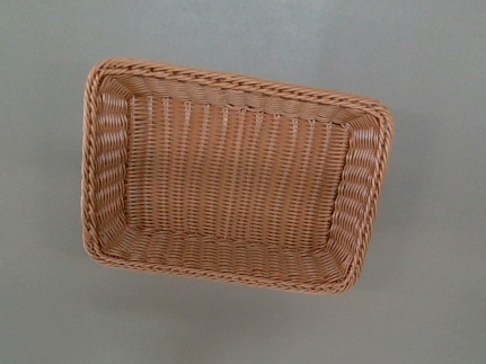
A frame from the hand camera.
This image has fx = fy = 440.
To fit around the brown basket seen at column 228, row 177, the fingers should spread 23.8 cm.
